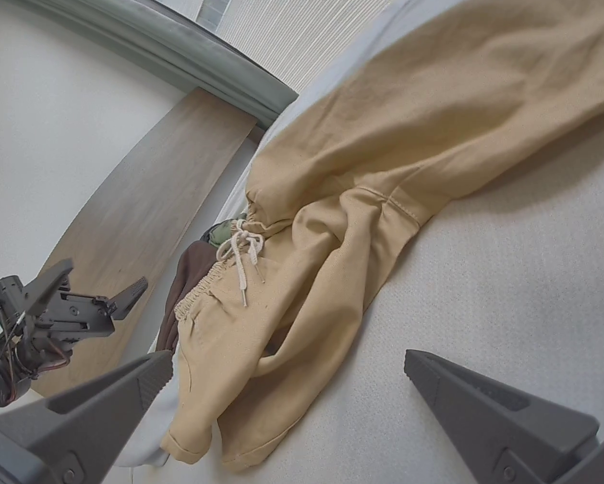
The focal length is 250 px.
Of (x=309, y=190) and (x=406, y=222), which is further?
(x=309, y=190)

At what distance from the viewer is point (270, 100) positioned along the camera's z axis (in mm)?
1123

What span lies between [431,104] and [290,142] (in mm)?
164

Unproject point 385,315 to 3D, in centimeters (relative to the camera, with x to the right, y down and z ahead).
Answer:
(4.3, 3.8, 12.3)

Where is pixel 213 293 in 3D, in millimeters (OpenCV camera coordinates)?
(-111, 66, 300)

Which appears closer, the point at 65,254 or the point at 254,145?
the point at 65,254

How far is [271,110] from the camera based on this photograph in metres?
1.175

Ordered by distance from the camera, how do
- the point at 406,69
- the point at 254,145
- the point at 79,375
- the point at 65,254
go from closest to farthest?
the point at 406,69 < the point at 79,375 < the point at 65,254 < the point at 254,145

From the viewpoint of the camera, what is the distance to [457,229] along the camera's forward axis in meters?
0.110

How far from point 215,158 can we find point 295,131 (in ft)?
3.065

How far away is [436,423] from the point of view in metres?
0.075

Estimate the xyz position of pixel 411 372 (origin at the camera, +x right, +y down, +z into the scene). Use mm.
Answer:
(42, 50, 86)

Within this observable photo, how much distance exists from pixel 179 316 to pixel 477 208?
0.348 meters

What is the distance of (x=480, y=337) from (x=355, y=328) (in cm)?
6.0

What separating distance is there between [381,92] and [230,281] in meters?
0.259

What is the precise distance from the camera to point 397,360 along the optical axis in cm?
10.4

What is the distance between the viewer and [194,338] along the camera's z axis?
0.279 m

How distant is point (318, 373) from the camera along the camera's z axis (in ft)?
0.414

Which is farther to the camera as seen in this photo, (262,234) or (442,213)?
(262,234)

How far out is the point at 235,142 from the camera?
1140 millimetres

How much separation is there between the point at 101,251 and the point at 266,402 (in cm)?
90.1

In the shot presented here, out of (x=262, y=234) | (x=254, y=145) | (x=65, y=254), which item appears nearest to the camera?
(x=262, y=234)

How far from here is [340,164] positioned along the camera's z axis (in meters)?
0.186
